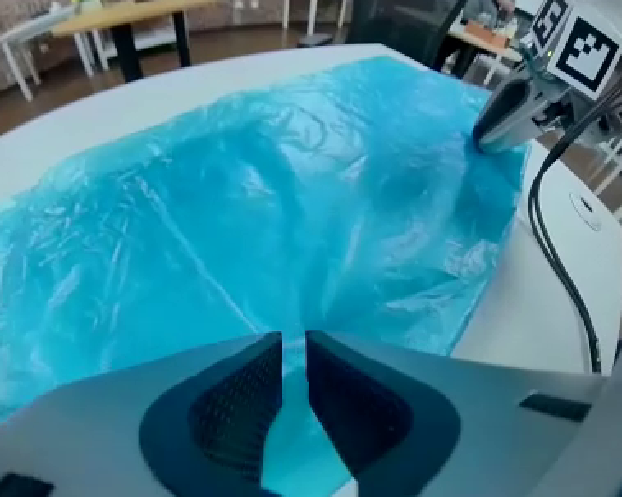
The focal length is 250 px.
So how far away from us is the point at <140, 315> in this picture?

About 135 mm from the camera.

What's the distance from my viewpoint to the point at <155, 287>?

Depth: 144 mm.

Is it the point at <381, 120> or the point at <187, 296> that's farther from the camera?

The point at <381, 120> is further away.

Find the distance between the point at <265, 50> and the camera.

The point at <265, 50> sits about 2203 mm away.

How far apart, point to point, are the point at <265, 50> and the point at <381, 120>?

That's roughly 2891 mm.

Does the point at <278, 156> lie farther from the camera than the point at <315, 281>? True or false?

True

